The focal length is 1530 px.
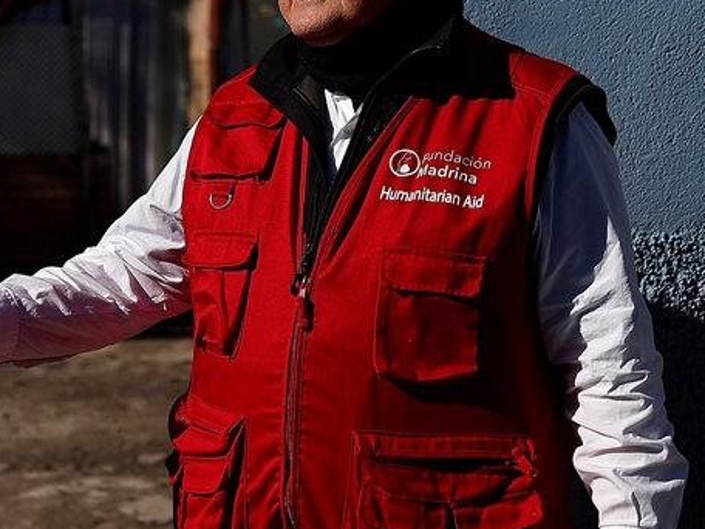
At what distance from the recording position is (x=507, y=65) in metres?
2.21

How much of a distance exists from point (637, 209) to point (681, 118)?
19cm

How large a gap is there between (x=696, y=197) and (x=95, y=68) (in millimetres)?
9812

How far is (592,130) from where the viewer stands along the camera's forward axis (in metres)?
2.19

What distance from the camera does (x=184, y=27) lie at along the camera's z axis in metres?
12.2

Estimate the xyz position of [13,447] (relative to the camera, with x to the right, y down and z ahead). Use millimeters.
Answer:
(-1620, 872, 7310)

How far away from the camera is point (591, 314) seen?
2117 millimetres

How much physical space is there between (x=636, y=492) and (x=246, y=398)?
1.81ft

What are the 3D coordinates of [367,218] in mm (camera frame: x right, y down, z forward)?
(20, -64, 2119)

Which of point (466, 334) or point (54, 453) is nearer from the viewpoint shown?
point (466, 334)

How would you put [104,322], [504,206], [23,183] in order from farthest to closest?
[23,183] > [104,322] > [504,206]

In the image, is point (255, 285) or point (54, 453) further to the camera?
point (54, 453)

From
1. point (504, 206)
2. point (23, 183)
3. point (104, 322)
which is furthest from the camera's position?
point (23, 183)

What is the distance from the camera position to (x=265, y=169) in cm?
223

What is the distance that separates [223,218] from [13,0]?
10.0m

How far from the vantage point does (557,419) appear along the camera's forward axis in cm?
220

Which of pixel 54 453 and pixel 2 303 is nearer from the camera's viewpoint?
pixel 2 303

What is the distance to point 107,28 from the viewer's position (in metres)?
12.2

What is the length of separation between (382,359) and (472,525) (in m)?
0.25

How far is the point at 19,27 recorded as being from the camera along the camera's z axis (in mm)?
11959

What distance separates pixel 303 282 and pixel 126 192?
33.8 ft

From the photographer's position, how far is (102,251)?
2469 mm

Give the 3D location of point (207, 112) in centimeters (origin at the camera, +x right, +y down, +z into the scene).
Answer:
(-23, -24, 237)
